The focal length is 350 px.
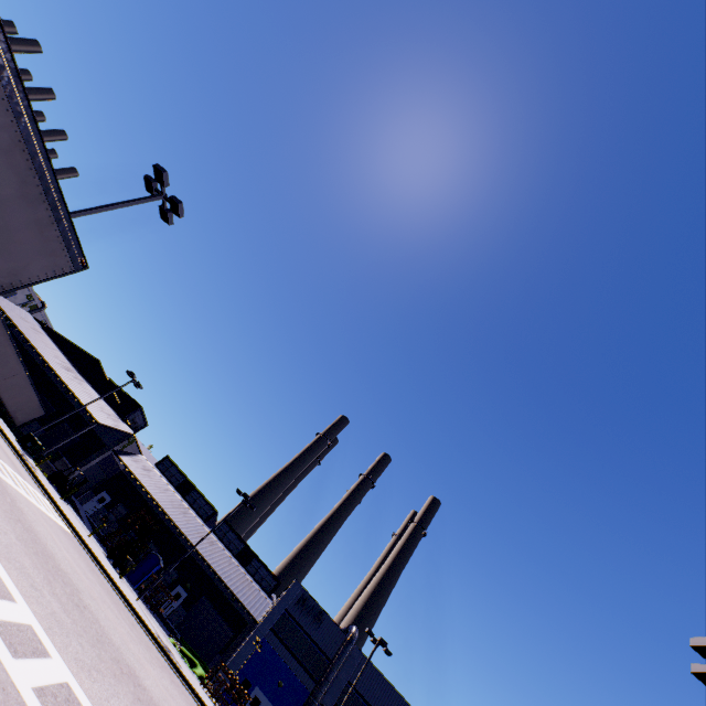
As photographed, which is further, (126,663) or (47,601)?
(126,663)

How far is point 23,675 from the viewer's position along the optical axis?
575cm

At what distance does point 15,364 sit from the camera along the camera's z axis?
110ft

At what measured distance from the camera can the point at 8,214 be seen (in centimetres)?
508

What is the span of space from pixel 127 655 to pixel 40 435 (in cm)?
3619

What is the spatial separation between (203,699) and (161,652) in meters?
3.51

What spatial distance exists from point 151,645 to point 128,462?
81.8ft

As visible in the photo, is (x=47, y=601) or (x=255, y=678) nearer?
(x=47, y=601)

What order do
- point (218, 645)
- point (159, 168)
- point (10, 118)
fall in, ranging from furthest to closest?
point (218, 645)
point (159, 168)
point (10, 118)

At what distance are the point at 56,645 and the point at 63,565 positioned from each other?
8.16m

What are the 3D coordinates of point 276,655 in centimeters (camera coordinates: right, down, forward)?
(-682, 2693, 3139)

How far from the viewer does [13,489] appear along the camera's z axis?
15.8m

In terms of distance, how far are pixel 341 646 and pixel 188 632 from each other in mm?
16576

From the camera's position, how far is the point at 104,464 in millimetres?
40406

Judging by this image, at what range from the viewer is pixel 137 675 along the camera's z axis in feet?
40.2

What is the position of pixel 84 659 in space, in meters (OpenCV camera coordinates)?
(-6.68, 7.61, 8.77)

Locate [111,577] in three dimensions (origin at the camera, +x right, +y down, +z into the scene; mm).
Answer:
(-15107, 14070, 22125)

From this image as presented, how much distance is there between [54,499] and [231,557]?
2294cm

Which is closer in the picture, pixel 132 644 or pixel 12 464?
pixel 132 644

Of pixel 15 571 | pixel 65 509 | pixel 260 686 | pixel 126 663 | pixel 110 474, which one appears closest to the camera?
pixel 15 571

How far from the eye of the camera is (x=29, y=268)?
5.70 metres

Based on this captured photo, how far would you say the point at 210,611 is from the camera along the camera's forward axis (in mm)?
37875

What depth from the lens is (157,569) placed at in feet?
116
